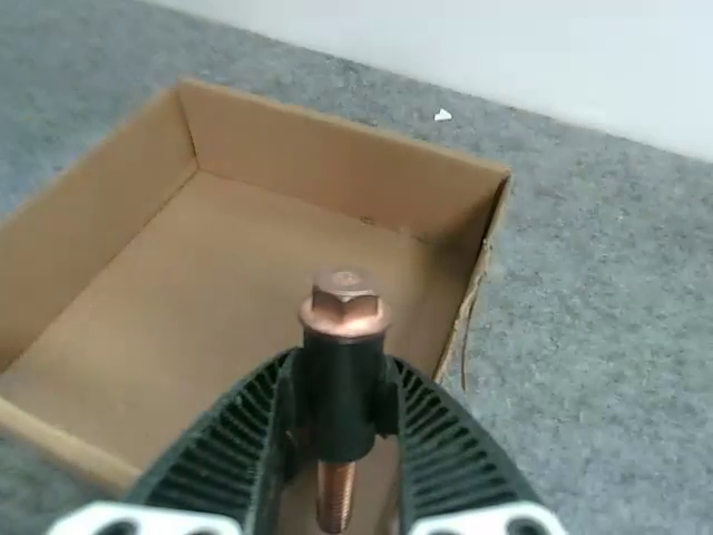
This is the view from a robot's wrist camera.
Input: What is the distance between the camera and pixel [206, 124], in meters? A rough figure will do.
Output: 0.23m
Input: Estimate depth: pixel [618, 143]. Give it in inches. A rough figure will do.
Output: 11in
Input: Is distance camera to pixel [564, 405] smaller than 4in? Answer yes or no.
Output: no
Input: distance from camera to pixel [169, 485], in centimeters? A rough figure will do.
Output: 8cm
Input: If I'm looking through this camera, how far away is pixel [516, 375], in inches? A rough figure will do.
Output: 8in
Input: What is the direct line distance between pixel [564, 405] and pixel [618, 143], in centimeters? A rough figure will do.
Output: 17cm
